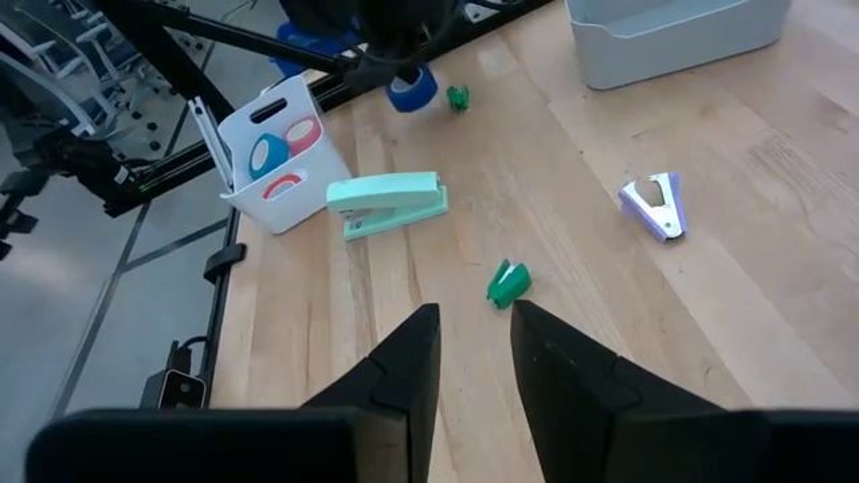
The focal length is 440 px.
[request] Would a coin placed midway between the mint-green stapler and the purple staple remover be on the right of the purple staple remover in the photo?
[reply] No.
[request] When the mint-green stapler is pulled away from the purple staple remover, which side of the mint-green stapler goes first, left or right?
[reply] Left.
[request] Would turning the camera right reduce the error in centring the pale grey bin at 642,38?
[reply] Yes.
